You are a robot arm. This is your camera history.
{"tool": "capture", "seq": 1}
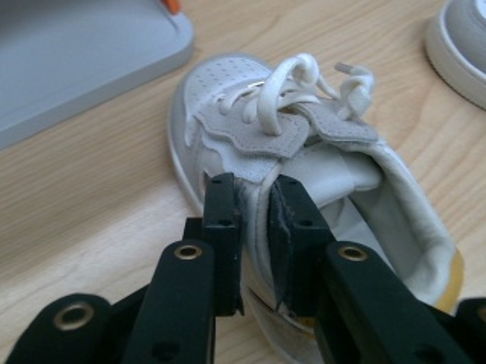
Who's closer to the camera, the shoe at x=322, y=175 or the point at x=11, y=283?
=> The shoe at x=322, y=175.
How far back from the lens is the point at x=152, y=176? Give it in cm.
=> 17.4 centimetres.
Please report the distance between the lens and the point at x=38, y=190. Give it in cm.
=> 16.5 centimetres.
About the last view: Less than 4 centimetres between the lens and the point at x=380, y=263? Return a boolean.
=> False
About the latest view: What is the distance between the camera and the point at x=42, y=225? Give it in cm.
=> 15.7 centimetres.
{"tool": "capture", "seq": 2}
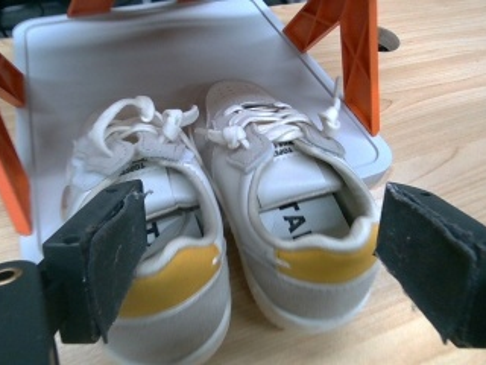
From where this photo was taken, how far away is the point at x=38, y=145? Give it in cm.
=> 21.7 centimetres.
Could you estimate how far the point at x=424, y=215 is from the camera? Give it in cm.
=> 7.8 centimetres.
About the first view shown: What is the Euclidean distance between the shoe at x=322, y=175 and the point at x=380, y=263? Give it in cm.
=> 3.6 centimetres.
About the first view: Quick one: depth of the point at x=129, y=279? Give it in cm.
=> 15.1 centimetres.
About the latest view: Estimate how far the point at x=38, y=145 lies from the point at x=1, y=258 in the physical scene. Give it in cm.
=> 7.7 centimetres.
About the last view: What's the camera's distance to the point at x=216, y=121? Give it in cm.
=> 17.6 centimetres.
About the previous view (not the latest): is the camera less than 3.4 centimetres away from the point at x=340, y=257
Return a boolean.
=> False
